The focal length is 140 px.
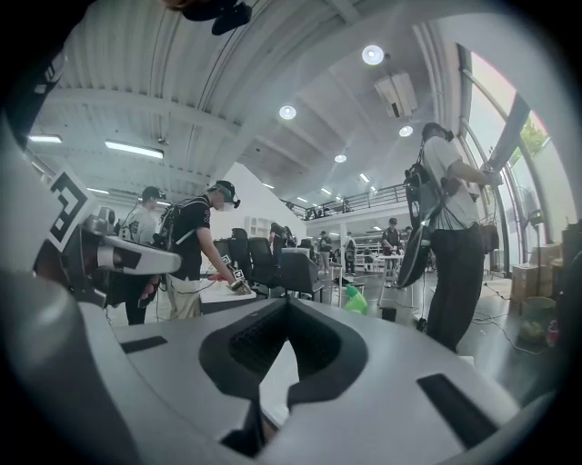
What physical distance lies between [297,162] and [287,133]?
203.2cm

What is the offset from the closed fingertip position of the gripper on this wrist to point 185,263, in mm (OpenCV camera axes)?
(-708, 183, 688)

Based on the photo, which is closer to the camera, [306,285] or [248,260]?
[306,285]

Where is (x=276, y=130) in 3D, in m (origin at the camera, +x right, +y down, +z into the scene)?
(-0.513, -3.977, 4.745)

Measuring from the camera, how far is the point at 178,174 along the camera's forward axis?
8.468ft

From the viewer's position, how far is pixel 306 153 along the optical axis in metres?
6.193

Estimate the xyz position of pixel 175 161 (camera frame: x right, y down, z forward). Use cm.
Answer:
(-241.8, -145.7, 222.3)

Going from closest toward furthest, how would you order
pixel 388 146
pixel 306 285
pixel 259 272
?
pixel 306 285 < pixel 259 272 < pixel 388 146

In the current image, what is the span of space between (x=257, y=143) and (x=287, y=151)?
147.3 cm

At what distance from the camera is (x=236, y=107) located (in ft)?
4.449

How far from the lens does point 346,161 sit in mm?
5803

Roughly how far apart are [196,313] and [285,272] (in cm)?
90.7

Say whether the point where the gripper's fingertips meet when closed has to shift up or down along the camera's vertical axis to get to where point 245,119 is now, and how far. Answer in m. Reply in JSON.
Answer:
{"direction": "up", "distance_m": 1.589}

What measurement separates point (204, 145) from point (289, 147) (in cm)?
471.0

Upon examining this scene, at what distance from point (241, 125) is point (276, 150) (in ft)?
15.897

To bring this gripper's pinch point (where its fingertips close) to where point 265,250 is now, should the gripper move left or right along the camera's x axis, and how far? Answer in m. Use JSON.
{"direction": "left", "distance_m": 0.273}

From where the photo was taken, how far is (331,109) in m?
3.790

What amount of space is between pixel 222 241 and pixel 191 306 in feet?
5.825

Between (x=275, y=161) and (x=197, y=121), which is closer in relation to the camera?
(x=197, y=121)

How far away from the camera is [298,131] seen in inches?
192.25

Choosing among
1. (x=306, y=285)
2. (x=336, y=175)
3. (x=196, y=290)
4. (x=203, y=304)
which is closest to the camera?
(x=203, y=304)

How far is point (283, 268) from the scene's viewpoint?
143.3cm

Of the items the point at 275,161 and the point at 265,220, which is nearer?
the point at 265,220

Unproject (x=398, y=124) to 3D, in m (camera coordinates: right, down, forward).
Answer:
(4.023, -3.877, 3.480)

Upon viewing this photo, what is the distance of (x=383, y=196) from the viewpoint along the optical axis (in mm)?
5069

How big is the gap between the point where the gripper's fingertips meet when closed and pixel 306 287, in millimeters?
1302

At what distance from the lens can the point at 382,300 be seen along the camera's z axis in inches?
74.70
